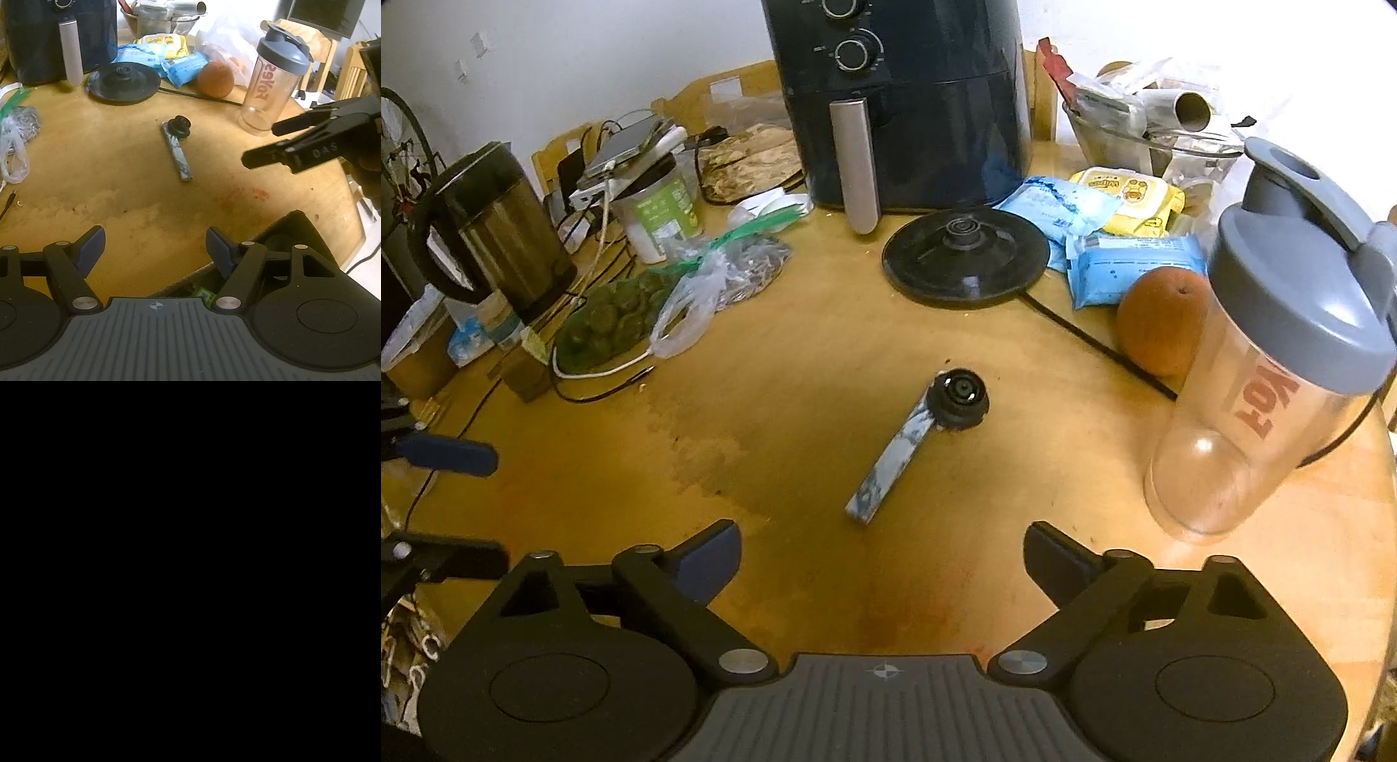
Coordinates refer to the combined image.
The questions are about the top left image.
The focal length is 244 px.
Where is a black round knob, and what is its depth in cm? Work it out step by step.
Location: (180, 126)
Endpoints: (171, 119), (189, 135)
Size in the image = √((189 - 171)² + (135 - 119)²) = 24 px
Actual size ≈ 4.0 cm
Distance from the camera = focal length · actual size / size in the image = 244 · 4.0 / 24 = 40.7 cm
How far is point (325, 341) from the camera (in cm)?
3.7
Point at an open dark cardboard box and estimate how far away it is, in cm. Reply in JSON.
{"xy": [289, 232], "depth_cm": 26.2}
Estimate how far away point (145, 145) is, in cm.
38.9
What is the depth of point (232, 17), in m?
0.44
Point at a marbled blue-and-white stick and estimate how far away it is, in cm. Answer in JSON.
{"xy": [178, 153], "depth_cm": 36.9}
